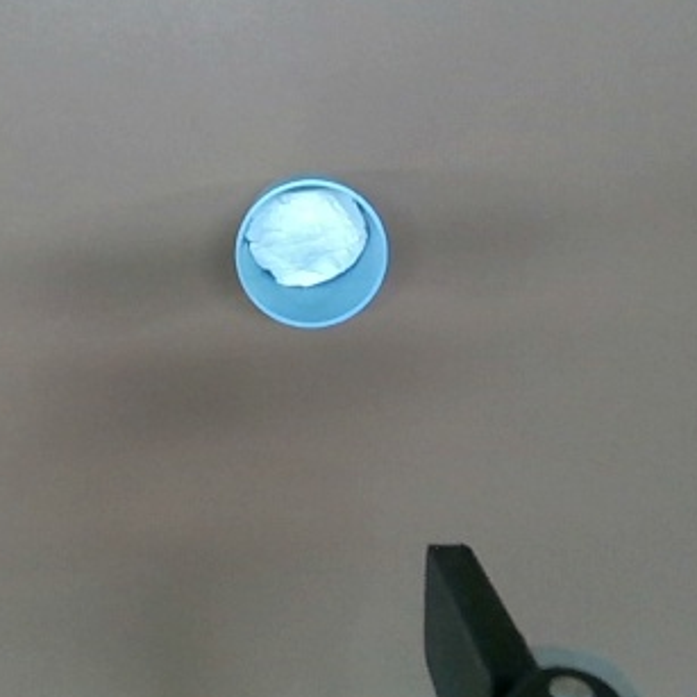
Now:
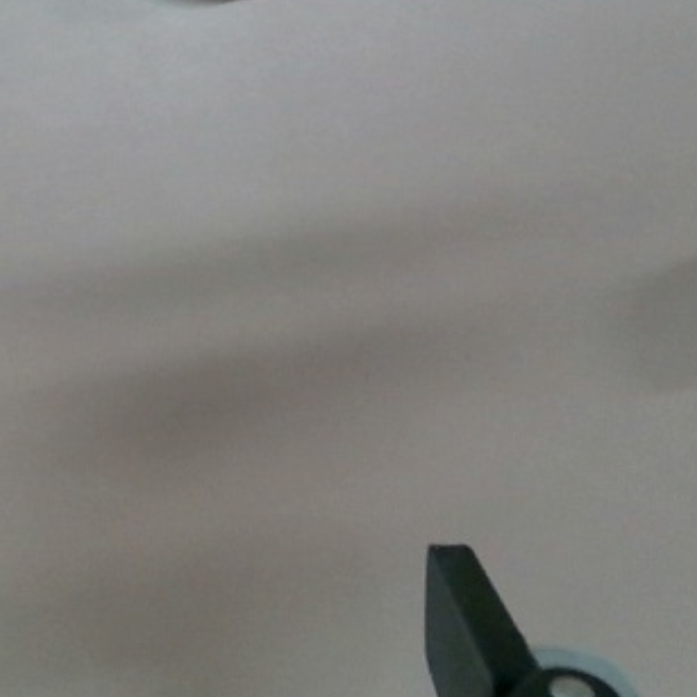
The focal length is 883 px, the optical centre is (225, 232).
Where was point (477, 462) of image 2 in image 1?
[478, 401]
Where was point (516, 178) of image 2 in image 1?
[545, 123]
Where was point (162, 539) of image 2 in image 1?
[162, 448]
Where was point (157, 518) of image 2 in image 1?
[159, 428]
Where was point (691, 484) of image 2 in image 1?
[683, 443]
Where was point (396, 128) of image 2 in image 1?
[432, 62]
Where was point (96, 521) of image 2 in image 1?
[99, 425]
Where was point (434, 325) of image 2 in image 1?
[450, 262]
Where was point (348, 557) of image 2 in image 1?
[342, 483]
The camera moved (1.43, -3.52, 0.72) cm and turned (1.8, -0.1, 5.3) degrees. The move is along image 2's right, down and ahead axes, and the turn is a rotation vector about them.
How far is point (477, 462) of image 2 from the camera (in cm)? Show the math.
In image 1: (478, 401)
Lens distortion: small
With the camera's turn undone = (478, 401) rotated by (-1.8, 0.1, -5.3) degrees = (497, 406)
Shift in y = 406 - 462 = -56 px
Pixels from centre = 406 - 232 = 174 px
Depth = (focal length * move down - pixels from centre * move ahead) / shift = (883 * (-3.52) - 174 * 0.72) / (-56) = (-3108.16 - 125.28) / (-56) = -3233.44 / (-56) = 57.7 cm
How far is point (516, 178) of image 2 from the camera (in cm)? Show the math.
In image 1: (545, 123)
Lens distortion: small
With the camera's turn undone = (545, 123) rotated by (-1.8, 0.1, -5.3) degrees = (535, 122)
Shift in y = 122 - 178 = -56 px
Pixels from centre = 122 - 232 = -110 px
Depth = (focal length * move down - pixels from centre * move ahead) / shift = (883 * (-3.52) - (-110) * 0.72) / (-56) = (-3108.16 - (-79.2)) / (-56) = -3028.96 / (-56) = 54.1 cm
